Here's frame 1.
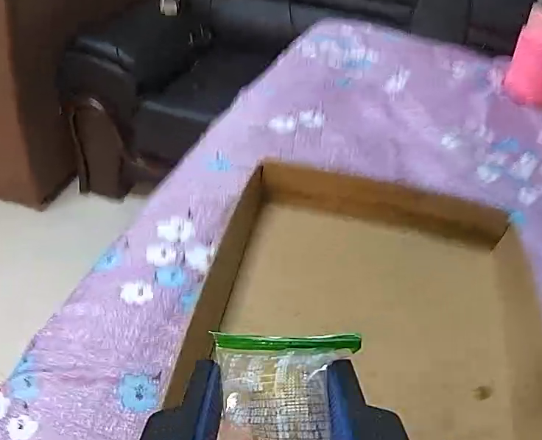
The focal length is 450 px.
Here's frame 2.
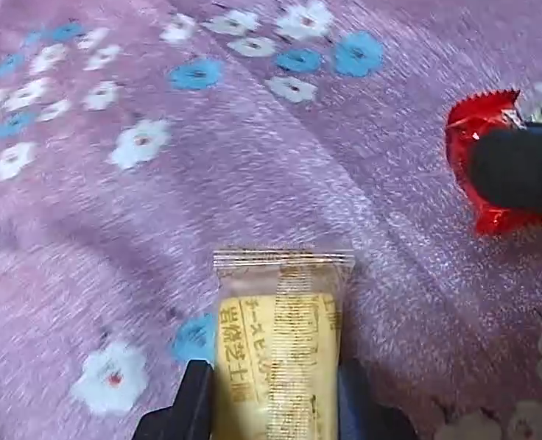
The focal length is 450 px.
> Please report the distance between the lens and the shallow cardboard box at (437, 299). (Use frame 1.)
29.8 centimetres
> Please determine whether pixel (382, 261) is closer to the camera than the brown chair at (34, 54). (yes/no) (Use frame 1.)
yes
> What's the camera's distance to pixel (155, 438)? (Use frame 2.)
8.3 centimetres
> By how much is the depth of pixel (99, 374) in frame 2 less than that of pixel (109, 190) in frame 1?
134.9 centimetres
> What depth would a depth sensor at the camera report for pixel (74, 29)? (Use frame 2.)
24.4 centimetres
